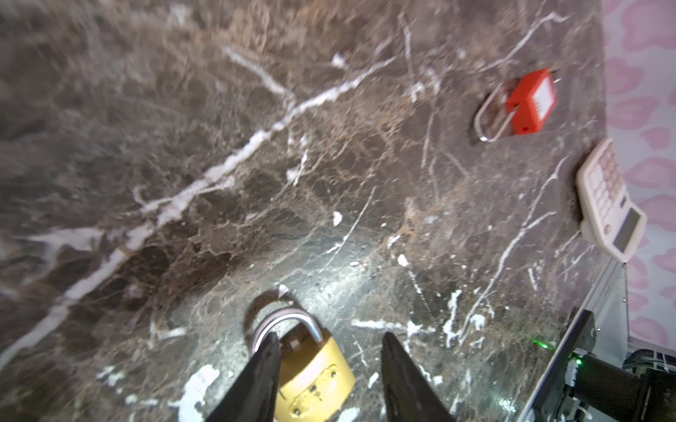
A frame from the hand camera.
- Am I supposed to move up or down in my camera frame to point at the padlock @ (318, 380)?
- As shown by the wrist cam, the gripper reaches the padlock @ (318, 380) in aim by moving down.
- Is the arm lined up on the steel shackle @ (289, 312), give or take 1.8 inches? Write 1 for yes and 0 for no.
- 1
